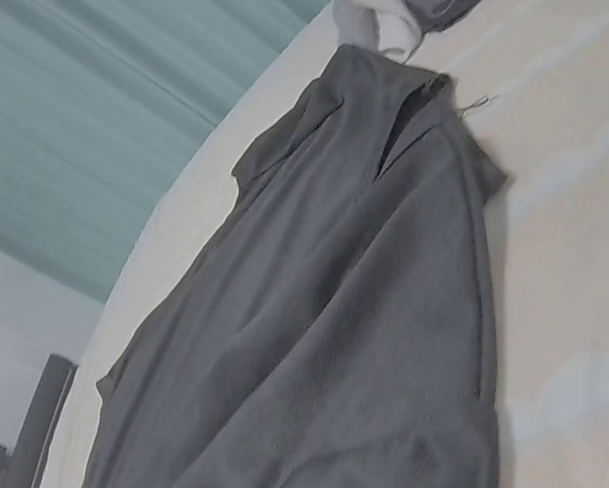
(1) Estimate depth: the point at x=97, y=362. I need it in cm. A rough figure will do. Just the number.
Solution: 87
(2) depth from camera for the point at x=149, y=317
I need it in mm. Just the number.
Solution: 537
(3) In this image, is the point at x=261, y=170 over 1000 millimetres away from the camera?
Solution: no
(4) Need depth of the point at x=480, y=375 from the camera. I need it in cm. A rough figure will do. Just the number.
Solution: 11
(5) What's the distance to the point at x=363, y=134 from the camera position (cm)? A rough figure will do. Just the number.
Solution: 28
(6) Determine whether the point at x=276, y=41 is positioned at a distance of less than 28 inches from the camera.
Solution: no
